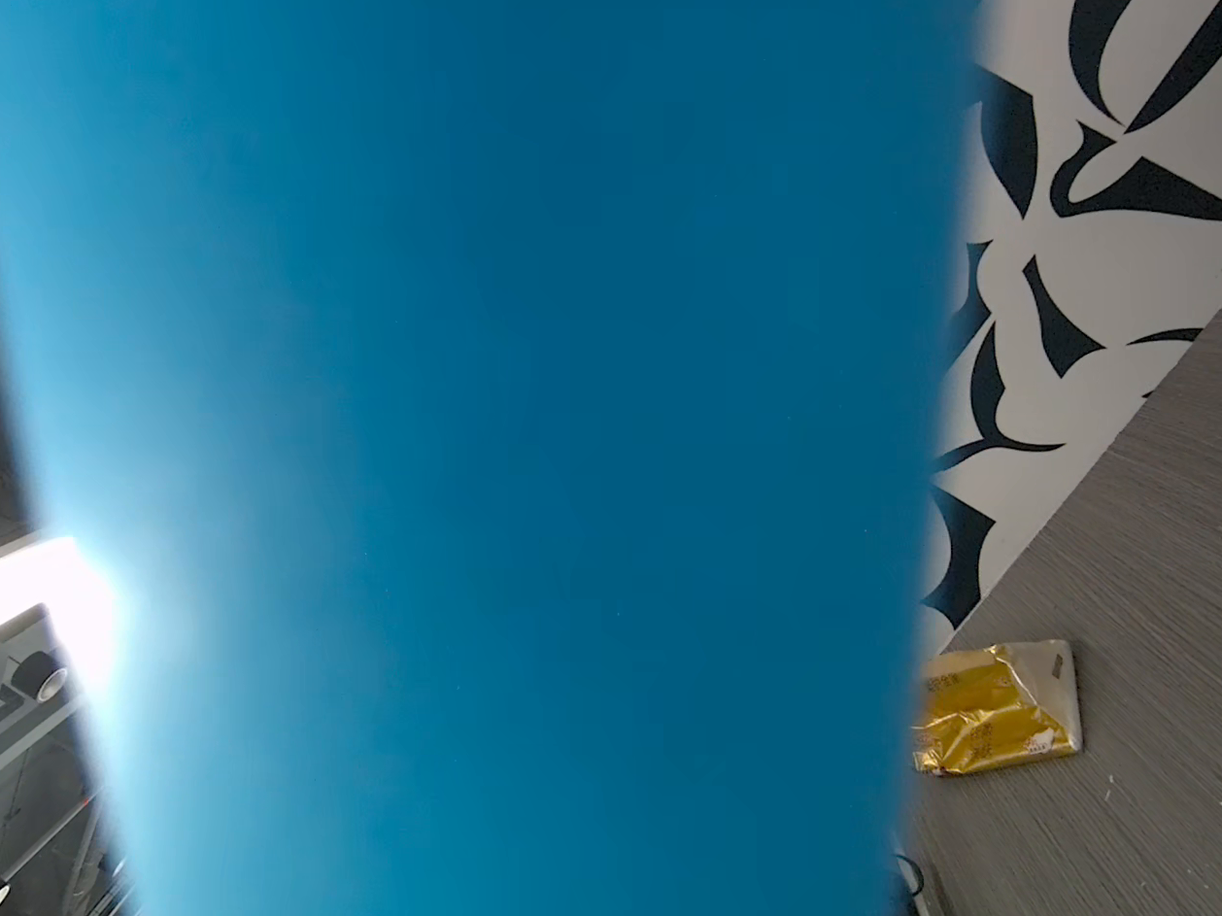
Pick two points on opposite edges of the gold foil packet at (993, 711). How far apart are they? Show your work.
Real size ≈ 9.9 cm
Edges: (986, 649), (1000, 766)
Size in the image = √((1000 − 986)² + (766 − 649)²) = 118 px
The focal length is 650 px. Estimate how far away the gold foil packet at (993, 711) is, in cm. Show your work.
Distance from the camera = focal length × real size ÷ size in the image = 650 × 9.9 ÷ 118 = 54.5 cm
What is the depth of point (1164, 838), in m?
0.41
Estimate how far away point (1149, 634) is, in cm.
47.5
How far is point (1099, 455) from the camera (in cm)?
65.4
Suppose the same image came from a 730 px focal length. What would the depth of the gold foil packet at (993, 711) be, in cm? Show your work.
Distance from the camera = focal length × real size ÷ size in the image = 730 × 9.9 ÷ 118 = 61.2 cm
